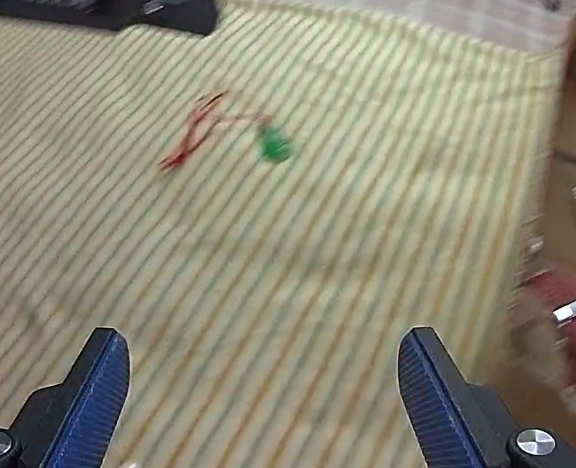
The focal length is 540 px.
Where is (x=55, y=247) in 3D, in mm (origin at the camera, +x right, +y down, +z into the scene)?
(-124, 9, 269)

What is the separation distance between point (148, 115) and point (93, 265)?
109 mm

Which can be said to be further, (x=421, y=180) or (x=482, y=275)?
(x=421, y=180)

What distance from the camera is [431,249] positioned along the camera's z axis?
0.263 meters

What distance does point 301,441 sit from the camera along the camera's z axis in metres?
0.215

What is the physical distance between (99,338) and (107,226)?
0.181 metres

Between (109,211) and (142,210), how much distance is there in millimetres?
19

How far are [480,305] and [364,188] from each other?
3.47 inches

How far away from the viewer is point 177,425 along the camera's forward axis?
0.219 meters

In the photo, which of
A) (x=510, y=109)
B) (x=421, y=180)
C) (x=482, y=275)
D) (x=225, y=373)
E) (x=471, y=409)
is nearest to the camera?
(x=471, y=409)

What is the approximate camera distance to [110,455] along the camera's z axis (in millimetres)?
210

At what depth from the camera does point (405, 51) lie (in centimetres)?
35.0

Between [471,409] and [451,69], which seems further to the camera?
[451,69]

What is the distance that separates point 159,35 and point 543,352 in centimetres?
32.6

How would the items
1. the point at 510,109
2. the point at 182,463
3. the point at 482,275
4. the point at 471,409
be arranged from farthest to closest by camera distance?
the point at 510,109
the point at 482,275
the point at 182,463
the point at 471,409

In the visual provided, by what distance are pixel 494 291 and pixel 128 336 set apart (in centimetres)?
17.5

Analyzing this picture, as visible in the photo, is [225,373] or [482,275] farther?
[482,275]

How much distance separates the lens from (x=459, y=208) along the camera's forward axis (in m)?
0.276

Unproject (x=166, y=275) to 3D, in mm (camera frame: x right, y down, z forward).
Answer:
(-59, 21, 260)

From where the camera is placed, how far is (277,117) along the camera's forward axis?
32.0cm

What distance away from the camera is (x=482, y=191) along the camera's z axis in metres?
0.283

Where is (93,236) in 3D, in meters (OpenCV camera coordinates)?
(-0.103, 0.002, 0.273)

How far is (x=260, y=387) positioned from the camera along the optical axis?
22.8cm
